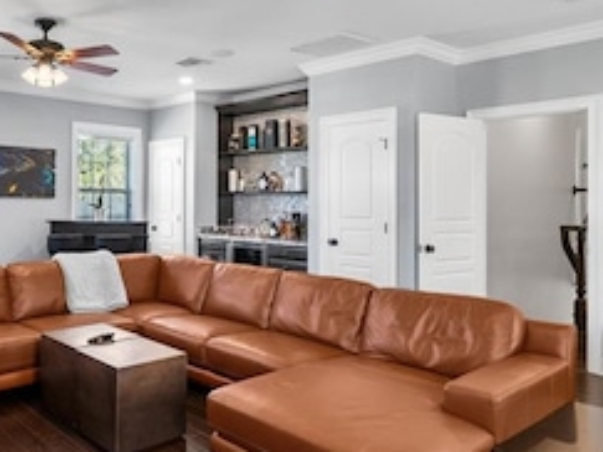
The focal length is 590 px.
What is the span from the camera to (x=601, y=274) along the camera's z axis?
16.7 feet

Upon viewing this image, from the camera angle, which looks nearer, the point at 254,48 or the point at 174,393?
the point at 174,393

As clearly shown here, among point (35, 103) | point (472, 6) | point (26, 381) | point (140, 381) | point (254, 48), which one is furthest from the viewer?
point (35, 103)

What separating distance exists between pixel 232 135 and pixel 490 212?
3110 millimetres

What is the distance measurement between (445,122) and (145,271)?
2889 millimetres

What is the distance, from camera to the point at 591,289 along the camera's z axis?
5186 mm

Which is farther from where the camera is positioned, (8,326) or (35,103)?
(35,103)

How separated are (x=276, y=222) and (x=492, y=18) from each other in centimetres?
327

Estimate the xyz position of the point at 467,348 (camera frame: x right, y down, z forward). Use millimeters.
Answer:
(786, 631, 3315)

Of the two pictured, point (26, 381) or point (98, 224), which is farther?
point (98, 224)

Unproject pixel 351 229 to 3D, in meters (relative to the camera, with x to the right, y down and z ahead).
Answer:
(0.36, 0.03, 5.69)

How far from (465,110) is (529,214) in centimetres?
163

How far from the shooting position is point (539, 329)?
11.0 feet

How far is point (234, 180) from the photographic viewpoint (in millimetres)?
7623

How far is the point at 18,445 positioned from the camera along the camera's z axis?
2965 mm

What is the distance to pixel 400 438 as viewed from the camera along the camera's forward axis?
2.40m

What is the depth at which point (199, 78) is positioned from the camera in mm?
6503

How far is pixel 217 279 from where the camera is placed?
4748 mm

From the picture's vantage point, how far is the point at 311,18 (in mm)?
4621

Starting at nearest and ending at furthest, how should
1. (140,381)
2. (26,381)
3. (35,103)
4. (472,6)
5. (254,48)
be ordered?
(140,381) < (26,381) < (472,6) < (254,48) < (35,103)

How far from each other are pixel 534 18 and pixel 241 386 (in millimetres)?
3640

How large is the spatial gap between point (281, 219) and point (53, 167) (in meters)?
2.85

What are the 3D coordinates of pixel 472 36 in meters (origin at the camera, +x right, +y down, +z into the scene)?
(1.30, -1.56, 5.30)
